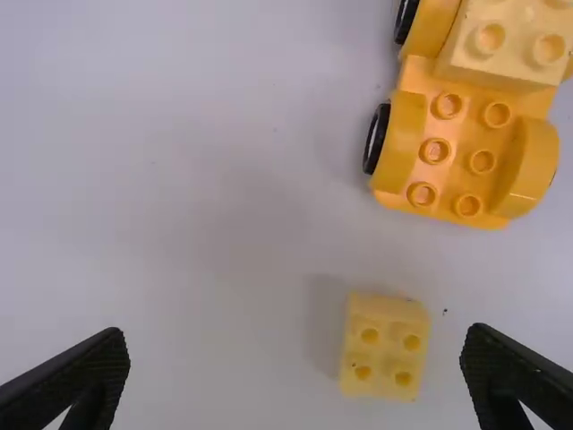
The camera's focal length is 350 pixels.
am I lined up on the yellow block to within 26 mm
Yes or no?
no
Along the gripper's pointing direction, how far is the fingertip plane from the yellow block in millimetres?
32
